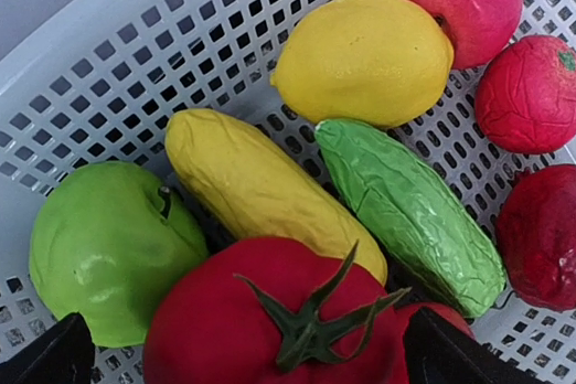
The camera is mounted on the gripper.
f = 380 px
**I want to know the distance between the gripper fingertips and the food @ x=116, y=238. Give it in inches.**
about 2.3 inches

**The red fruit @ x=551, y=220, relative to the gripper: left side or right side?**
right

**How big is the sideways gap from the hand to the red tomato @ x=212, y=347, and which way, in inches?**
left by 0.4 inches

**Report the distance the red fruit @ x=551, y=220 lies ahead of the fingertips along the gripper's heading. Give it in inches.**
about 1.4 inches

